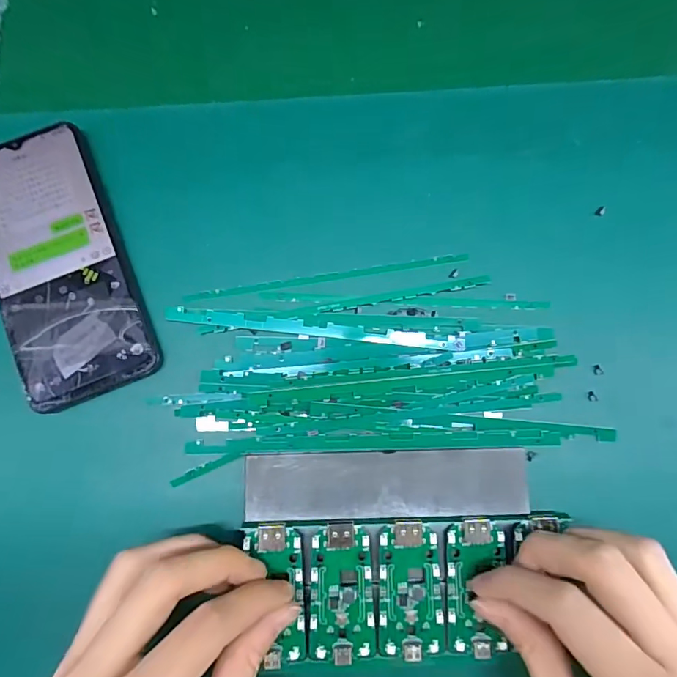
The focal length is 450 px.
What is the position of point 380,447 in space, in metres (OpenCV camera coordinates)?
(0.022, 0.058, 0.242)

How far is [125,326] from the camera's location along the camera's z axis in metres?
0.251

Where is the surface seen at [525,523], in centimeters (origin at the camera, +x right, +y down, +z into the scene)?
(9.5, 9.4, 22.9)

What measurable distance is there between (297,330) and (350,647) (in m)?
0.162

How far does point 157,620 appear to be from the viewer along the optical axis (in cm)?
17.9

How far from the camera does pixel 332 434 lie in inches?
9.70

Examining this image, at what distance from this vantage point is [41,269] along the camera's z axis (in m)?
0.255

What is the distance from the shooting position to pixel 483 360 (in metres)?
0.252

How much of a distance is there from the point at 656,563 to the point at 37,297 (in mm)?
326

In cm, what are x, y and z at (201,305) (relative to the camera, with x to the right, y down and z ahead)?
(-7.8, -1.9, 25.8)

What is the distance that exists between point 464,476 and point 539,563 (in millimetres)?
50

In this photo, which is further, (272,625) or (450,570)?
(450,570)

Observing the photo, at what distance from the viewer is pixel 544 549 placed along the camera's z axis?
20.4cm

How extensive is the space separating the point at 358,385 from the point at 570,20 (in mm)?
417

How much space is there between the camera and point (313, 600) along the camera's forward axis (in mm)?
222

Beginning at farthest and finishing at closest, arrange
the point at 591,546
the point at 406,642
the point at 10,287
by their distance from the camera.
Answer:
the point at 10,287 > the point at 406,642 > the point at 591,546

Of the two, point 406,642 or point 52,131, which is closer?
point 406,642

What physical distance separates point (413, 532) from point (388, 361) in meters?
0.089

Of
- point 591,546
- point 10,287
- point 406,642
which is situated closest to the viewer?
point 591,546

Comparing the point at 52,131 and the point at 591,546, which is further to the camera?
the point at 52,131

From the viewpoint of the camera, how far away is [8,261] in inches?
10.05

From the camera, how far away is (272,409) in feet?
0.808
